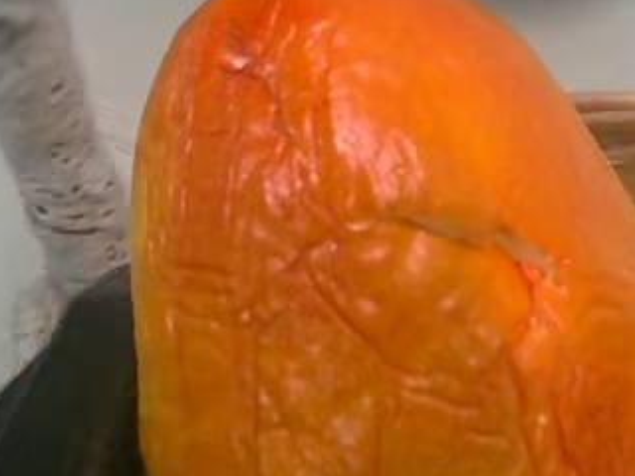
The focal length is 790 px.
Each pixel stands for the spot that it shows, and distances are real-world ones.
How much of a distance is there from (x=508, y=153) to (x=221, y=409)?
31 mm

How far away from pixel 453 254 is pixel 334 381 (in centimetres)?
1.3

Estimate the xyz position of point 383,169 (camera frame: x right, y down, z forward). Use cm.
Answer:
(0.5, -0.5, 6.2)

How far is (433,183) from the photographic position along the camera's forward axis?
0.062m

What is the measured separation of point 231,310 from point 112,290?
0.018 m

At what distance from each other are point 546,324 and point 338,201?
0.062 feet

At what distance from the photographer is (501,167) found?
0.211ft

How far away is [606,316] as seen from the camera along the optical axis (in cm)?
6.3

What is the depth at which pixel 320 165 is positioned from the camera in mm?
63

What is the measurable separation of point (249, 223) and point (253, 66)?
1.5 centimetres

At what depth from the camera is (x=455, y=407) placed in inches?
2.29

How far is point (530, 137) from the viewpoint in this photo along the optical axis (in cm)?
6.8

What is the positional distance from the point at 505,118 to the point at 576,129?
0.010 metres

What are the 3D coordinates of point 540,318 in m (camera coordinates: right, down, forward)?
(0.017, 0.006, 0.060)

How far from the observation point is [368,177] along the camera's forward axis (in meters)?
0.062

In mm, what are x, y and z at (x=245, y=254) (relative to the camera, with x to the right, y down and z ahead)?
(-6, 1, 63)

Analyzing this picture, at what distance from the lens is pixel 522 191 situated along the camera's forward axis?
0.064 meters

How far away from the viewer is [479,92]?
0.068 m
